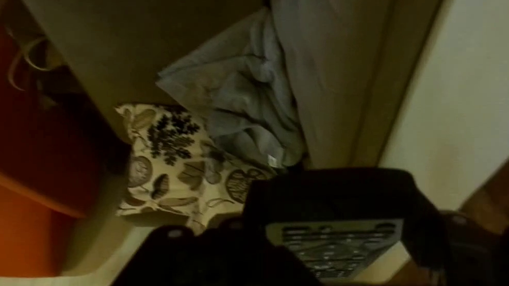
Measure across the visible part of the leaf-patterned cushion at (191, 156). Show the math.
True span: about 30.9 cm
Opposite edges: (179, 214), (199, 118)
Span in pixels = sqrt((199 - 179)^2 + (214 - 118)^2) = 98 px
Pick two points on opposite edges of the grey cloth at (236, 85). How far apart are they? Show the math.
True span: about 37.4 cm
Opposite edges: (208, 40), (287, 165)
Span in pixels = sqrt((287 - 208)^2 + (165 - 40)^2) = 148 px
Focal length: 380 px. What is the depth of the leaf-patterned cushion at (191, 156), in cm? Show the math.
Distance = focal length * true span / span in pixels = 380 * 30.9 / 98 = 119.8 cm
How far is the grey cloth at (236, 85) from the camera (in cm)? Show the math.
Distance = focal length * true span / span in pixels = 380 * 37.4 / 148 = 96.0 cm
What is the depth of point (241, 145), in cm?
104.0
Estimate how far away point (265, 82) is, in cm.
100.0
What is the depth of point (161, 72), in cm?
101.5
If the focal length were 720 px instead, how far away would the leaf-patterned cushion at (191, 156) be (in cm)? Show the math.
Distance = focal length * true span / span in pixels = 720 * 30.9 / 98 = 227.0 cm
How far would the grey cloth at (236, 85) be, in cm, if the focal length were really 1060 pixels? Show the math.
Distance = focal length * true span / span in pixels = 1060 * 37.4 / 148 = 267.9 cm
